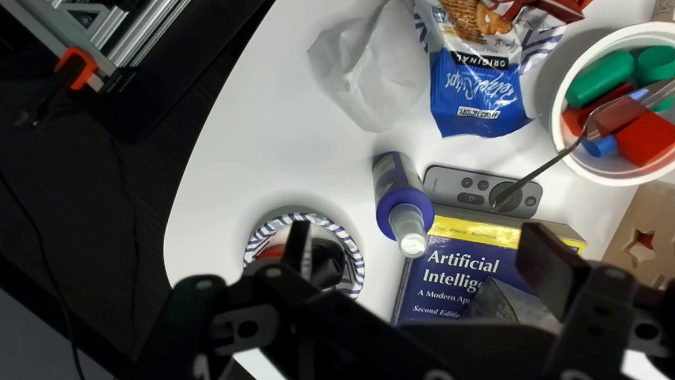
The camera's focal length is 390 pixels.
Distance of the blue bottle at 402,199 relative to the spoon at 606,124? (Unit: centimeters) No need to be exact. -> 24 centimeters
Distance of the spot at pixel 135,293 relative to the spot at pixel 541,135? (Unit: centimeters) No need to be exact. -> 156 centimeters
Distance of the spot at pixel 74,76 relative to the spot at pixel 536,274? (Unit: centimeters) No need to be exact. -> 45 centimeters
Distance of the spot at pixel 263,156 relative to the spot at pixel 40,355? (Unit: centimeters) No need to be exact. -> 148 centimeters
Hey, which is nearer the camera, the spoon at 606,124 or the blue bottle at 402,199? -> the blue bottle
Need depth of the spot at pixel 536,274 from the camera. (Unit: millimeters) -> 144 millimeters
